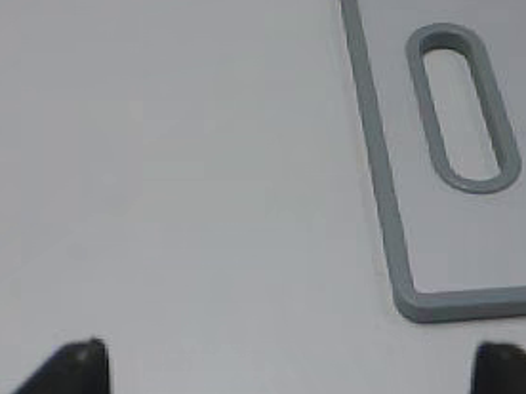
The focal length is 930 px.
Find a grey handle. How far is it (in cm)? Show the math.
Pixel: (452, 39)
Endpoints: (422, 120), (501, 97)
Span in pixels = √((501 − 422)² + (120 − 97)²) = 82 px
Physical span ≈ 4.0 cm
Distance from the camera = focal length × physical span ÷ span in pixels = 930 × 4.0 ÷ 82 = 45.4 cm
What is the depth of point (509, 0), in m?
0.50
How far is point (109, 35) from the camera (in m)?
0.50
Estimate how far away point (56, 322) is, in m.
0.39
